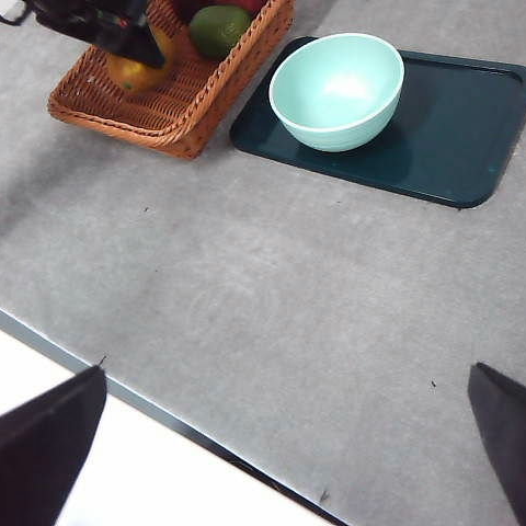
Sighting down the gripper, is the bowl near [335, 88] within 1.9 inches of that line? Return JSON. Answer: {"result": false}
